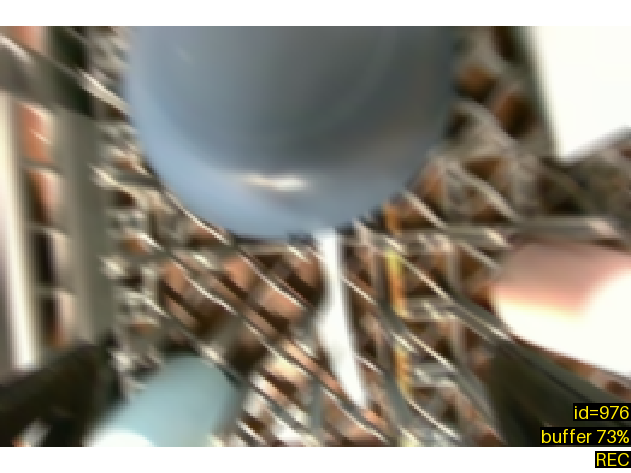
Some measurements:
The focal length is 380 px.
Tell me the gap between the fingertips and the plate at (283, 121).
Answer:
About 5.0 inches straight-line.
